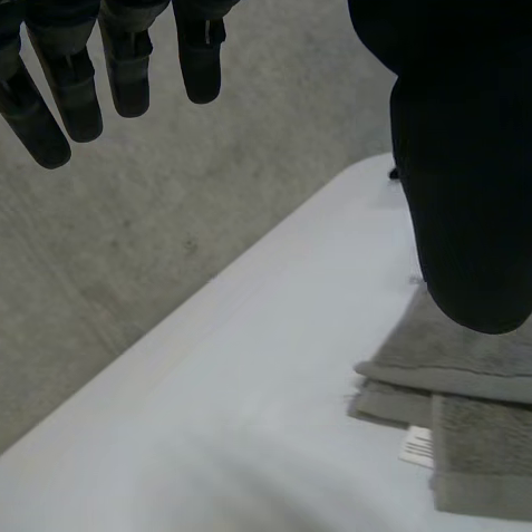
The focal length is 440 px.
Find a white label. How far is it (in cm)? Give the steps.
Location: (419, 446)
Opposite edges: (415, 463), (424, 427)
Apparent size = √((424 - 415)² + (463 - 427)²) = 37 px
True size ≈ 2.6 cm
Depth = focal length × true size / apparent size = 440 × 2.6 / 37 = 30.9 cm
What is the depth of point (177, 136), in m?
0.742
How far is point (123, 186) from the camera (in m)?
0.700
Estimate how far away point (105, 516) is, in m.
0.393
